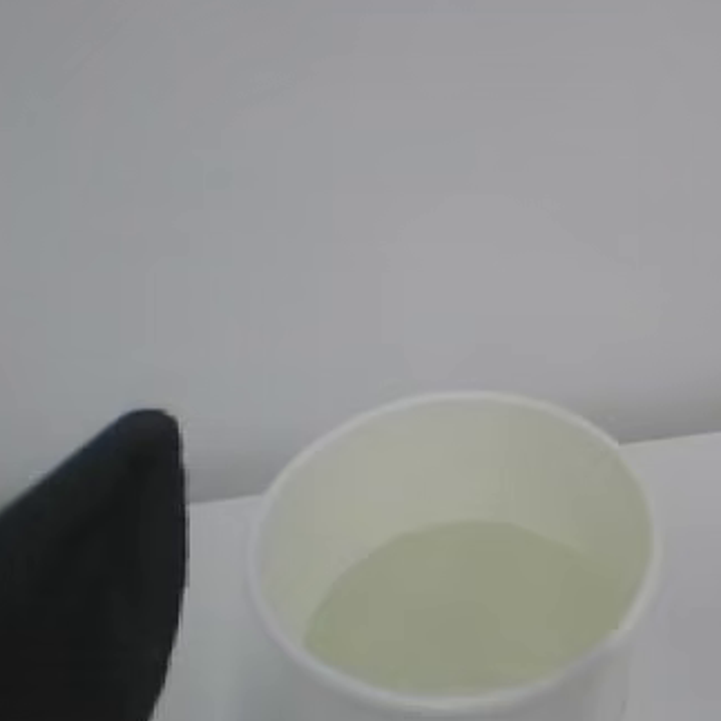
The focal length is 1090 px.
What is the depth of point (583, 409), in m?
0.438
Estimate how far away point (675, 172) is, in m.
0.394
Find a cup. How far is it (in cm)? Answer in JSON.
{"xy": [427, 481], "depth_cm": 26.7}
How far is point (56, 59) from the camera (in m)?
0.339
